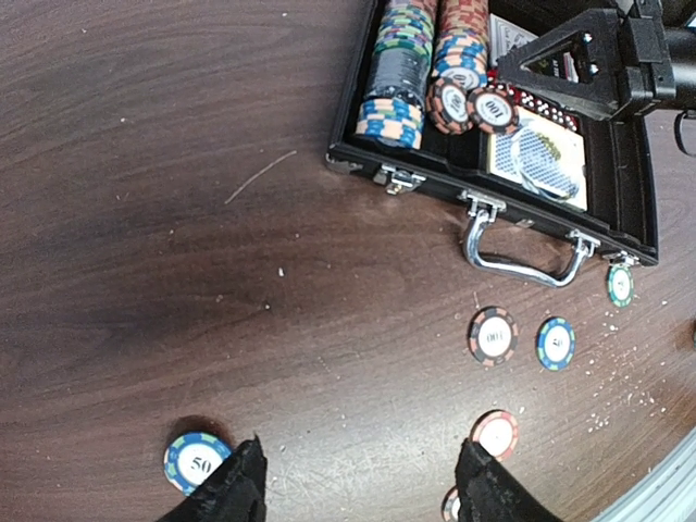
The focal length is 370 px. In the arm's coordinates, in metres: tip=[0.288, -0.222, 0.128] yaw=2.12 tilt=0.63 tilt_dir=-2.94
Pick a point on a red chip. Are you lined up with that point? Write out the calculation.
Red chip: pixel (495, 433)
Spot straight below the gripper: (313, 393)
Gap right in the image ≈ 0.126 m
Gap up in the image ≈ -0.039 m
Image right, in the arm's axes = (cos(yaw), sin(yaw)) = (cos(2.12), sin(2.12)) = (-0.522, 0.853)
Image up, in the arm's axes = (-sin(yaw), cos(yaw)) = (-0.853, -0.522)
Move = gap right × image right + gap up × image up = 0.126 × (-0.522, 0.853) + (-0.039) × (-0.853, -0.522) = (-0.033, 0.128) m
Target = tip + move = (0.288, -0.222) + (-0.033, 0.128) = (0.255, -0.094) m
Distance to move = √((-0.033)² + 0.128²) = 0.132 m
Lined up (within 0.02 m)? 0.132 ≥ 0.02, so no
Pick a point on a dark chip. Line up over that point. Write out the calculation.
Dark chip: pixel (493, 333)
Spot straight below the gripper: (313, 393)
Gap right in the image ≈ 0.121 m
Gap up in the image ≈ 0.034 m
Image right, in the arm's axes = (cos(yaw), sin(yaw)) = (cos(2.12), sin(2.12)) = (-0.522, 0.853)
Image up, in the arm's axes = (-sin(yaw), cos(yaw)) = (-0.853, -0.522)
Move = gap right × image right + gap up × image up = 0.121 × (-0.522, 0.853) + 0.034 × (-0.853, -0.522) = (-0.092, 0.085) m
Target = tip + move = (0.288, -0.222) + (-0.092, 0.085) = (0.196, -0.137) m
Distance to move = √((-0.092)² + 0.085²) = 0.125 m
Lined up to begin with (within 0.02 m)? 0.125 ≥ 0.02, so no
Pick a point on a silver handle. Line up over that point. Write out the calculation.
Silver handle: pixel (523, 256)
Spot straight below the gripper: (313, 393)
Gap right in the image ≈ 0.151 m
Gap up in the image ≈ 0.089 m
Image right, in the arm's axes = (cos(yaw), sin(yaw)) = (cos(2.12), sin(2.12)) = (-0.522, 0.853)
Image up, in the arm's axes = (-sin(yaw), cos(yaw)) = (-0.853, -0.522)
Move = gap right × image right + gap up × image up = 0.151 × (-0.522, 0.853) + 0.089 × (-0.853, -0.522) = (-0.155, 0.082) m
Target = tip + move = (0.288, -0.222) + (-0.155, 0.082) = (0.133, -0.140) m
Distance to move = √((-0.155)² + 0.082²) = 0.175 m
Lined up to begin with (within 0.02 m)? 0.175 ≥ 0.02, so no
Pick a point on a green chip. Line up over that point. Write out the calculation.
Green chip: pixel (620, 285)
Spot straight below the gripper: (313, 393)
Gap right in the image ≈ 0.269 m
Gap up in the image ≈ 0.070 m
Image right, in the arm's axes = (cos(yaw), sin(yaw)) = (cos(2.12), sin(2.12)) = (-0.522, 0.853)
Image up, in the arm's axes = (-sin(yaw), cos(yaw)) = (-0.853, -0.522)
Move = gap right × image right + gap up × image up = 0.269 × (-0.522, 0.853) + 0.070 × (-0.853, -0.522) = (-0.200, 0.193) m
Target = tip + move = (0.288, -0.222) + (-0.200, 0.193) = (0.088, -0.029) m
Distance to move = √((-0.200)² + 0.193²) = 0.278 m
Lined up to begin with (within 0.02 m)? 0.278 ≥ 0.02, so no
